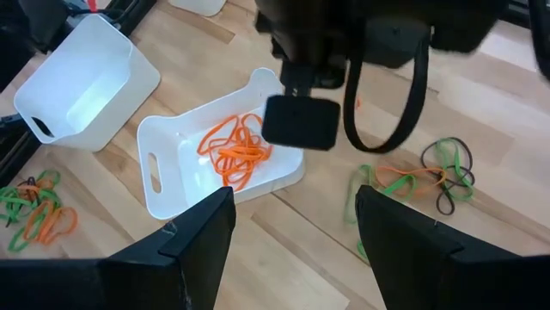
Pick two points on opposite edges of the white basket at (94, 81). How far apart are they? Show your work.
True size ~ 16.3 cm
Edges: (48, 57), (122, 125)
Size in the image = sqrt((122 - 48)**2 + (125 - 57)**2) = 100 px
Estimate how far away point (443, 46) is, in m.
0.134
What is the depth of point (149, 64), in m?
0.455
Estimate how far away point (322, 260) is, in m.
0.339
